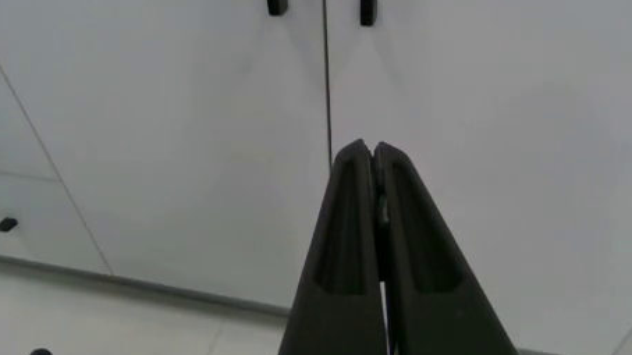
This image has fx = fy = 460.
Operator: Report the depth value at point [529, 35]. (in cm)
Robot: 35.9 cm
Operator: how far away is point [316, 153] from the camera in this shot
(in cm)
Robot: 50.0 cm
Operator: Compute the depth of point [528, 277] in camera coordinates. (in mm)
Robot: 539 mm
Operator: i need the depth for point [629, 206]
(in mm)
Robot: 438 mm
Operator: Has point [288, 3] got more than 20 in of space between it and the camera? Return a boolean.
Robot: false
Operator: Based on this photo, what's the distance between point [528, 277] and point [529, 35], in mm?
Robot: 312 mm
